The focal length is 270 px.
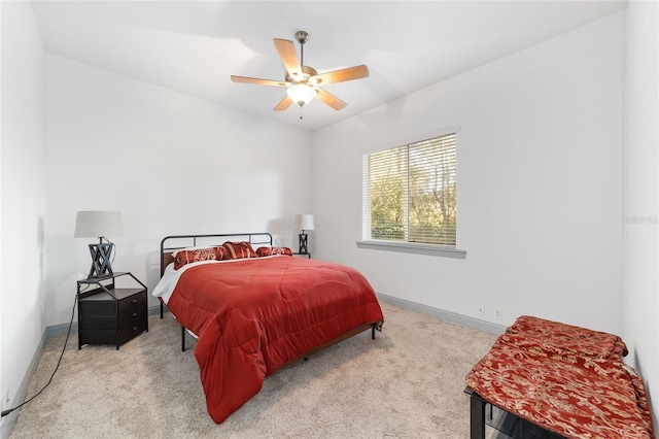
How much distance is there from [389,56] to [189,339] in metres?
3.63

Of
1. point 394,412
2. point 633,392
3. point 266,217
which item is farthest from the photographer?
point 266,217

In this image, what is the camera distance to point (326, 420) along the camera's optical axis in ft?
5.51

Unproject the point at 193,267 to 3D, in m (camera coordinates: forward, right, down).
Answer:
(2.99, -1.50, 0.53)

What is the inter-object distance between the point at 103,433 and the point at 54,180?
2660 mm

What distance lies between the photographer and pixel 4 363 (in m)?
1.57

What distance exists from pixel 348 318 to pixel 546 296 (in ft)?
6.30

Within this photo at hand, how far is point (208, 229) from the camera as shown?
13.1ft

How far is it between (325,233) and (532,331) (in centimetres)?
355

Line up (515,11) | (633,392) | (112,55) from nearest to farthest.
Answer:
(633,392), (515,11), (112,55)

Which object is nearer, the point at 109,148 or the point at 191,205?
the point at 109,148

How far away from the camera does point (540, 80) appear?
264 centimetres

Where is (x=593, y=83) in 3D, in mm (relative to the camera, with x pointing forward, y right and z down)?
(2359, 2293, -1176)

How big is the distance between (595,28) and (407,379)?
3.36m

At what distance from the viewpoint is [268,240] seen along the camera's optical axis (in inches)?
184

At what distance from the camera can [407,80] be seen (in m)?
3.39

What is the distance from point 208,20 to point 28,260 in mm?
2459

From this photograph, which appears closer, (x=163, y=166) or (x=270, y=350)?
(x=270, y=350)

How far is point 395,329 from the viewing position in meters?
3.06

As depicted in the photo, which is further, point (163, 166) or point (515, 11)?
point (163, 166)

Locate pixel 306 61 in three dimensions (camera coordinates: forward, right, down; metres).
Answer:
(2.94, -0.25, -1.71)

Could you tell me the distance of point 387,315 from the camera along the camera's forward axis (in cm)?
347

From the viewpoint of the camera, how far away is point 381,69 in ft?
10.3
